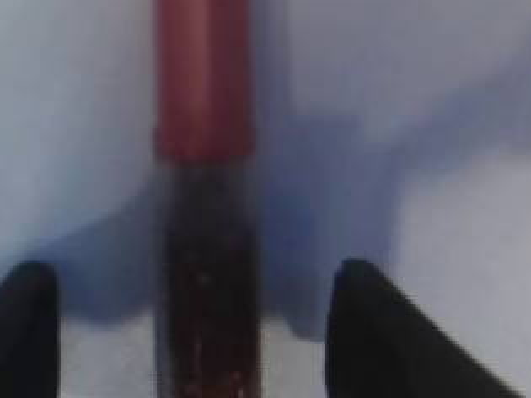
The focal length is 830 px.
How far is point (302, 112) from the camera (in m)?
0.115
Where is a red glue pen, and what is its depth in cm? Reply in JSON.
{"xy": [206, 322], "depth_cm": 10.6}
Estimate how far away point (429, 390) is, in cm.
8.4
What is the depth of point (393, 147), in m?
0.117
